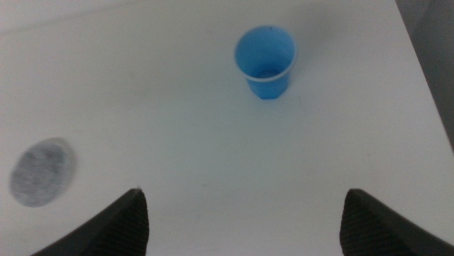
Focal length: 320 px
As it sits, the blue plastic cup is 76 millimetres tall.
